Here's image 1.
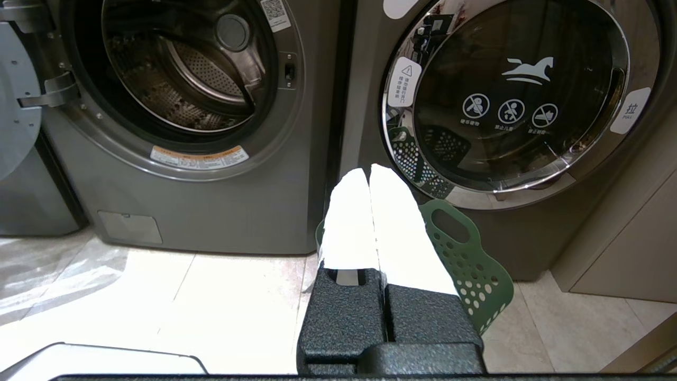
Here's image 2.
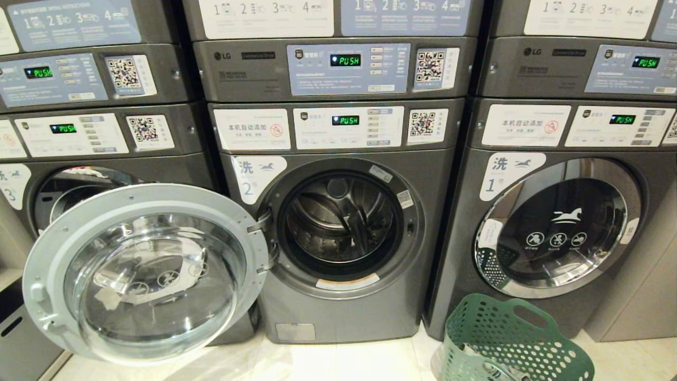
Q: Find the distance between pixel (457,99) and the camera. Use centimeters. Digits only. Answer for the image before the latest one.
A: 71.2
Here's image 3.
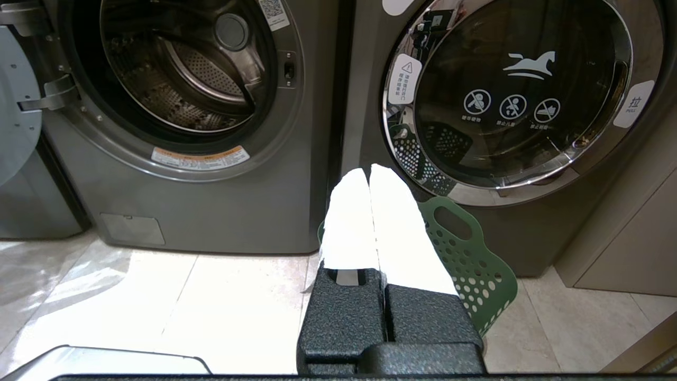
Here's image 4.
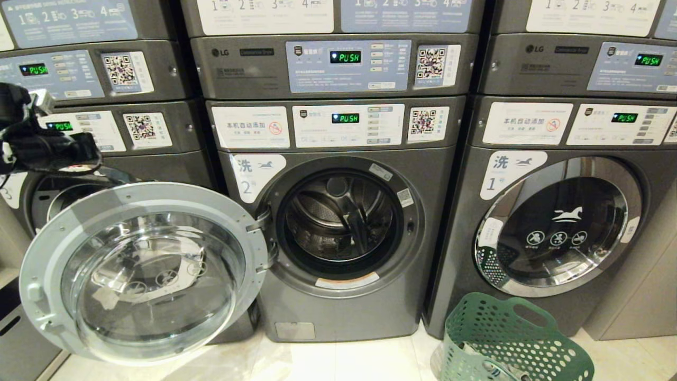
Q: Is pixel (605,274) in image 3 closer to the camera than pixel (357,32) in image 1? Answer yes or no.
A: no
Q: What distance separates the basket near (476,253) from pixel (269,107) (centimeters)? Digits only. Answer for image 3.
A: 57.4
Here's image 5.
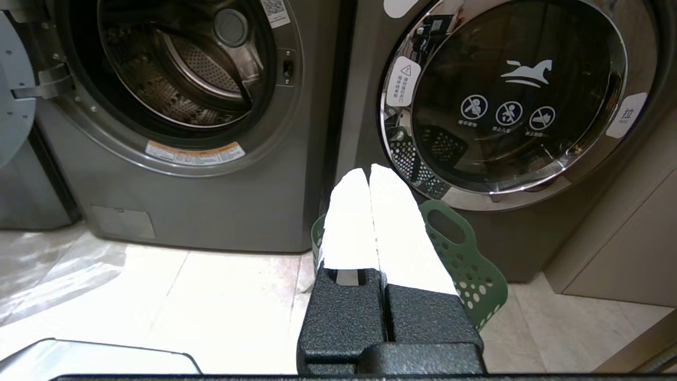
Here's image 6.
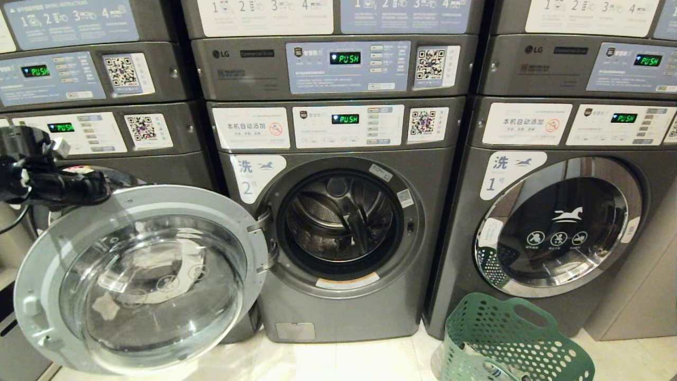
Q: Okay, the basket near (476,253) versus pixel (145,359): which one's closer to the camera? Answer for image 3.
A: pixel (145,359)
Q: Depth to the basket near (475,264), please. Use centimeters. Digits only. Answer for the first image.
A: 77.5
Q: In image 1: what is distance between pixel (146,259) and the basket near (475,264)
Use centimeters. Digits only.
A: 91.7
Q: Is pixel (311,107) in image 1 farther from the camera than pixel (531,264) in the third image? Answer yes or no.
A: no
